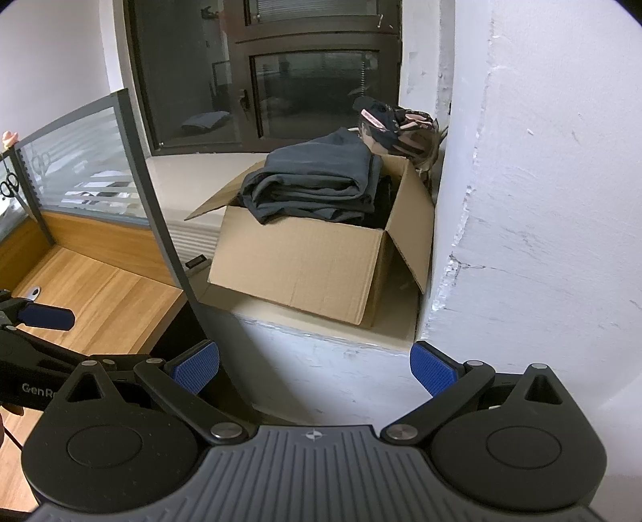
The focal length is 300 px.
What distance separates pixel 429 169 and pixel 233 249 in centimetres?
52.0

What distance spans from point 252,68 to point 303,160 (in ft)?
3.47

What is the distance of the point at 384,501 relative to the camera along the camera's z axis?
1.49 inches

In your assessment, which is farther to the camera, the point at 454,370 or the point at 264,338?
the point at 264,338

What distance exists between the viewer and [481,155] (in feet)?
0.81

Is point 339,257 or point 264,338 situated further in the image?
point 264,338

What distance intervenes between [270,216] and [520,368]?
0.50m

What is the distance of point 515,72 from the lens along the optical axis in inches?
6.96

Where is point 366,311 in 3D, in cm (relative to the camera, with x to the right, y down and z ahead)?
(7.3, 5.1, 40.4)

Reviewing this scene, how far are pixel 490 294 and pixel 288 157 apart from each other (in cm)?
38.8

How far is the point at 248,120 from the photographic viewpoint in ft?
4.24

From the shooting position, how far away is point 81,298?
479mm

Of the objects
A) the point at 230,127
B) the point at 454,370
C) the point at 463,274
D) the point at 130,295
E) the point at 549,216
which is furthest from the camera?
the point at 230,127

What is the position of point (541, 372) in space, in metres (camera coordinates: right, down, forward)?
(0.074, 0.032, 0.071)

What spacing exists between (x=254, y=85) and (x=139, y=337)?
1.26m

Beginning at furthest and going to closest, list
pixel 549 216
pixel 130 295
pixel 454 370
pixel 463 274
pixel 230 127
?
pixel 230 127, pixel 130 295, pixel 463 274, pixel 549 216, pixel 454 370

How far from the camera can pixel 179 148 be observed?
1.61 meters

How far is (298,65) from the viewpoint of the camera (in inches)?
41.42

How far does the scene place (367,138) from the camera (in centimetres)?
65.3

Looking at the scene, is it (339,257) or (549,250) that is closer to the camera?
(549,250)

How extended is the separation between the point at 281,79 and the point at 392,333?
1.19 m

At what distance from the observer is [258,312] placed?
591mm

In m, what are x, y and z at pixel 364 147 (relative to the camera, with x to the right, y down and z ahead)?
(0.099, -0.247, 0.539)
